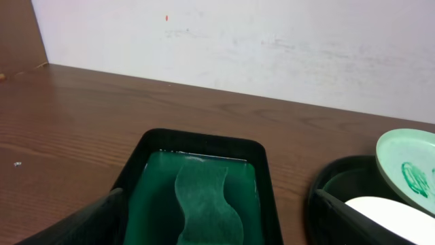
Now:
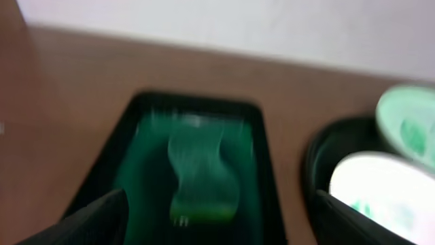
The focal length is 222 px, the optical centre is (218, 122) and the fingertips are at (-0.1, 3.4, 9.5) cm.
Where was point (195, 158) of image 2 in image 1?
[201, 195]
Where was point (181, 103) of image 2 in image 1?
[188, 142]
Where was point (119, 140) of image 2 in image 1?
[129, 177]
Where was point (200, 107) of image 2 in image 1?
[206, 146]
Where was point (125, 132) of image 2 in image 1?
[135, 168]
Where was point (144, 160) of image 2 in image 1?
[151, 198]
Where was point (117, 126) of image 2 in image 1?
[128, 163]
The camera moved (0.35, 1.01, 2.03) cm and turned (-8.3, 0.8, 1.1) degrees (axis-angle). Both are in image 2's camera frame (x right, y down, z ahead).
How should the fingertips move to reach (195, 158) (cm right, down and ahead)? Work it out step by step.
In image 1: (201, 195)
Lens distortion: small
Without the rotation = (201, 195) rotated by (8.3, -0.8, -1.1) degrees = (200, 161)
Disparity in x = 200 - 195 = 5 px, too small to triangulate
Depth ≈ 28.7 cm
Right of the camera = (x - centre x) · depth / focal length = (195 - 218) · 28.7 / 222 = -3.0 cm
Down from the camera = (y - centre y) · depth / focal length = (158 - 122) · 28.7 / 222 = 4.7 cm
Offset = (right, down, depth) - fingertips = (-3.0, 4.7, 28.7) - (-0.1, 3.4, 9.5) = (-2.9, 1.3, 19.2) cm
Between the fingers? no
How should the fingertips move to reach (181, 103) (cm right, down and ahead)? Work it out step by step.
In image 1: (188, 142)
Lens distortion: small
Without the rotation = (188, 142) rotated by (8.3, -0.8, -1.1) degrees = (185, 110)
Disparity in y = 110 - 103 = 7 px, too small to triangulate
Depth ≈ 34.7 cm
Right of the camera = (x - centre x) · depth / focal length = (181 - 218) · 34.7 / 222 = -5.8 cm
Down from the camera = (y - centre y) · depth / focal length = (103 - 122) · 34.7 / 222 = -3.0 cm
Offset = (right, down, depth) - fingertips = (-5.8, -3.0, 34.7) - (-0.1, 3.4, 9.5) = (-5.7, -6.4, 25.2) cm
Between the fingers? no
